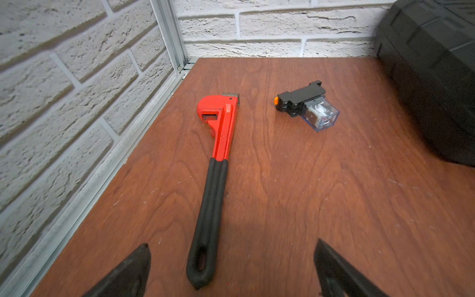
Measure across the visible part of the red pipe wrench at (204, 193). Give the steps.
True span ≈ 21.4 cm
Edge pixels: (192, 284), (219, 95)
Span in the image = sqrt((219 - 192)^2 + (284 - 95)^2) = 191 px
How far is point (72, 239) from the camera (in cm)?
18.9
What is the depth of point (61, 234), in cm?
20.7
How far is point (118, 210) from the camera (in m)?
0.201
